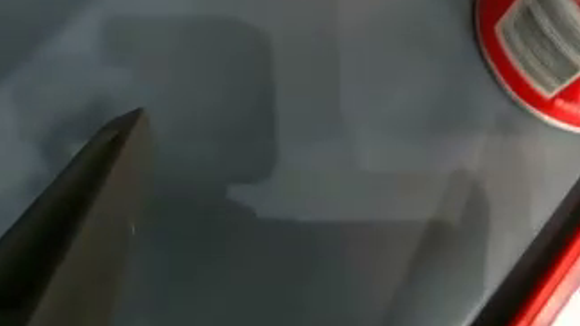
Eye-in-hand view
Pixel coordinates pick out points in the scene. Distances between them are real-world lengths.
- Measure the point at column 417, row 274 to the point at column 391, row 308, straight line.
- I'd say 0.011 meters.
- Estimate the camera's range to the point at column 101, row 45.
- 0.164 meters.
- Could you estimate how far the point at column 357, row 70 is from the camera?
- 0.162 meters or so.
- how far between the point at column 167, row 251 and the point at column 459, row 296
- That's roughly 0.074 meters.
- How far does the point at column 101, row 45 sit from the point at column 95, row 101?
- Close to 0.016 meters.
- the depth at the point at column 391, row 308?
- I'd estimate 0.146 meters.
- Depth estimate for the point at column 95, row 101, please.
- Roughly 0.160 meters from the viewpoint.
- Has the point at column 417, row 274 got more than 0.32 meters of space between it and the camera? (yes/no)
- No
